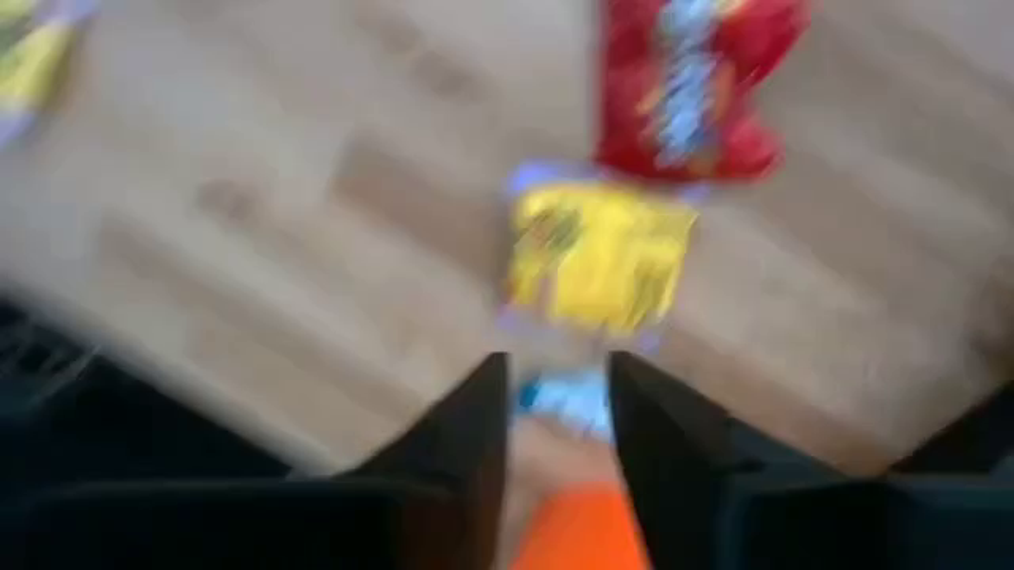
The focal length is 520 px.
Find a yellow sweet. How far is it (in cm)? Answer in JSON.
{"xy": [599, 262], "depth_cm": 22.9}
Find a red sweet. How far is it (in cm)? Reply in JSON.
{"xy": [689, 79], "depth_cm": 18.1}
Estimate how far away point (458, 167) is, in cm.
23.3
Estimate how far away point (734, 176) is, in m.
0.206
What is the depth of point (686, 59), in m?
0.179
